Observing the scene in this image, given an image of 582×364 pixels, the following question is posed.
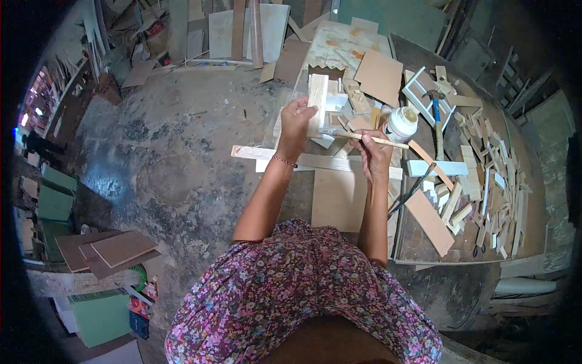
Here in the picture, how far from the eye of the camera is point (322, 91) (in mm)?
356

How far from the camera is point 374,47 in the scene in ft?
2.602

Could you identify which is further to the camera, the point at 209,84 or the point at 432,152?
the point at 209,84

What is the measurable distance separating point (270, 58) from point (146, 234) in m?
2.342

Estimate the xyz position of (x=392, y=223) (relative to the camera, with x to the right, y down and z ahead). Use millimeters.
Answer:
(311, 140, 546)

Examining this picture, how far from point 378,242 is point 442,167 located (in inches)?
16.10

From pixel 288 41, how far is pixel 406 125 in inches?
79.90

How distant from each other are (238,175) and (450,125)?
4.767 ft

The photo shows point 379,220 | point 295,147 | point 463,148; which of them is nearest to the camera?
point 295,147

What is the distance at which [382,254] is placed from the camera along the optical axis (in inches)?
13.69

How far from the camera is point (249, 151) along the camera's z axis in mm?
572

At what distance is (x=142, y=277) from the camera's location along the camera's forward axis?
1.204 m

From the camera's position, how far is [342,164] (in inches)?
21.96

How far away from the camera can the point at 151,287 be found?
4.116 ft

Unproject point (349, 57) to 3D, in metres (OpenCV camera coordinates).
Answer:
(0.259, -0.609, 0.751)

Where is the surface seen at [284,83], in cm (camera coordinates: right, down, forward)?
(-13.6, -102.3, 176.3)

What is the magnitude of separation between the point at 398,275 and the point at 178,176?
2.168 meters

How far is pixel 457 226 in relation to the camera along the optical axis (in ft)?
1.481

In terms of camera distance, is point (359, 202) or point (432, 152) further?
point (432, 152)

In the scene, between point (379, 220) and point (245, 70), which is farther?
point (245, 70)

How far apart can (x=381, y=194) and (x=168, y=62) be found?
3.452 m

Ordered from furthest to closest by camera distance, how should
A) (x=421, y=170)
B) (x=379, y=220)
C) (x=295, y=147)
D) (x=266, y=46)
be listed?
(x=266, y=46) → (x=421, y=170) → (x=379, y=220) → (x=295, y=147)

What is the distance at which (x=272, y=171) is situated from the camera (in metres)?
0.317
